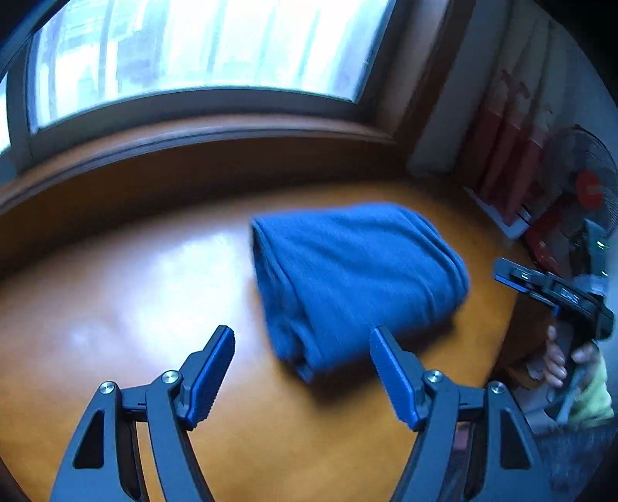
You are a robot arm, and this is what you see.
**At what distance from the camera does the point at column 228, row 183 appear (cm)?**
The point at column 228, row 183 sits about 31.2 centimeters away.

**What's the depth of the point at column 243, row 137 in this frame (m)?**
Somewhere near 0.272 meters.

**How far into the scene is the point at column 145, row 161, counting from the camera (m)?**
0.214 meters, roughly.

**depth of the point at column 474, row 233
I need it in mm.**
I'd estimate 474 millimeters.

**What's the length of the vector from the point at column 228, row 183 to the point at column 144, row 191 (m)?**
That's roughly 0.120 meters.

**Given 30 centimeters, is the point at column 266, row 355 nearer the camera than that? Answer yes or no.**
Yes

